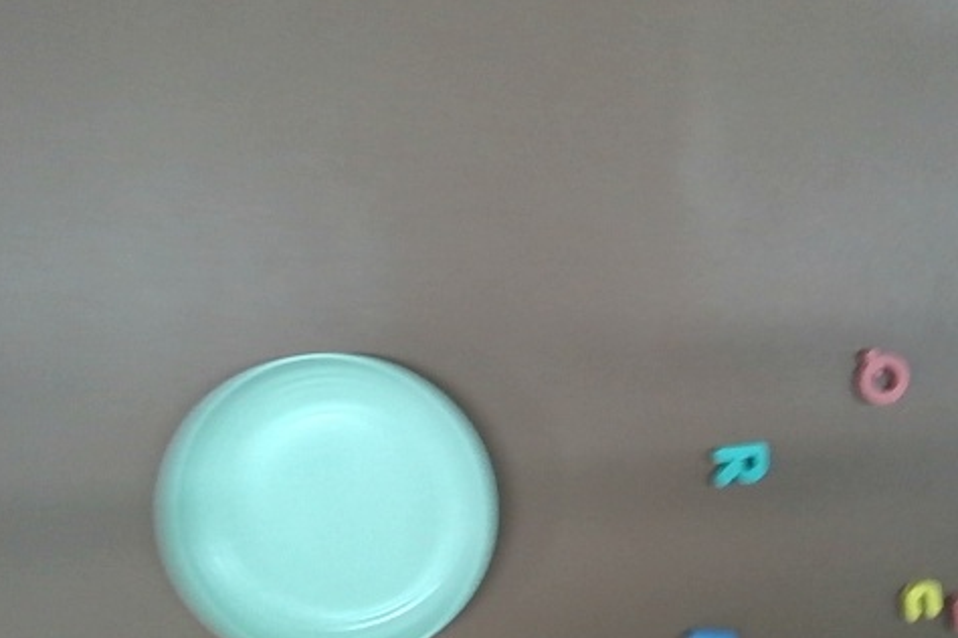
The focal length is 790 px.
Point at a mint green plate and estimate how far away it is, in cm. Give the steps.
Location: (328, 487)
Edge pixels: (156, 511), (496, 511)
Span in pixels = 496 - 156 = 340 px
Physical span ≈ 20.6 cm
Distance from the camera = focal length * physical span / span in pixels = 790 * 20.6 / 340 = 47.9 cm
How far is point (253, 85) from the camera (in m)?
0.470
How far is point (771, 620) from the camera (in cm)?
54.4
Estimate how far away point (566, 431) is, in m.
0.513
